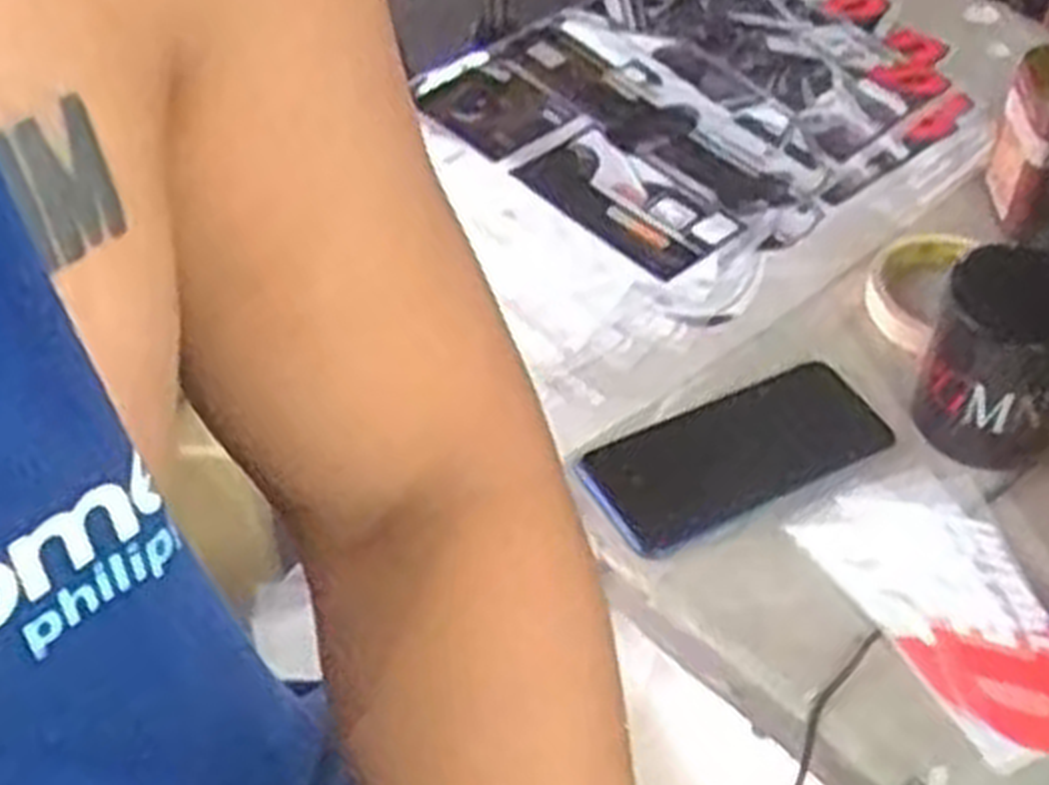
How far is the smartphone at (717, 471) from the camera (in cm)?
73.2
